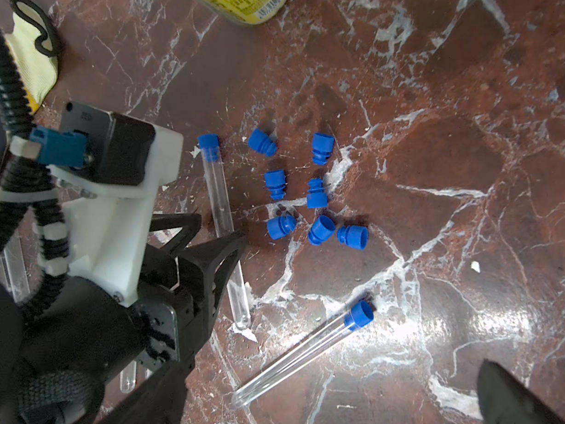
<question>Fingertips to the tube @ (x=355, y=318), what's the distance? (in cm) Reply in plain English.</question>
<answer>Distance is 14.0 centimeters.</answer>
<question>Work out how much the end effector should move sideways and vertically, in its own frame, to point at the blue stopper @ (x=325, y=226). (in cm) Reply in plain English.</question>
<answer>Go 0.4 centimeters to the left and 3.3 centimeters down.</answer>
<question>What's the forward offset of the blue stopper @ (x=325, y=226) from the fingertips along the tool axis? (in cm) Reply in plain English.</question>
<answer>It's 13.3 centimeters.</answer>
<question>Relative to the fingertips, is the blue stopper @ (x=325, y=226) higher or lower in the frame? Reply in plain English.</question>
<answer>In the frame, the blue stopper @ (x=325, y=226) appears higher than the fingertips.</answer>
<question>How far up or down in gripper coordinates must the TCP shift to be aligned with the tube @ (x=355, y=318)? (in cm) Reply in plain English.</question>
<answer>The TCP, moving up or down in gripper coordinates to center on the tube @ (x=355, y=318), needs to go 9.0 centimeters down.</answer>
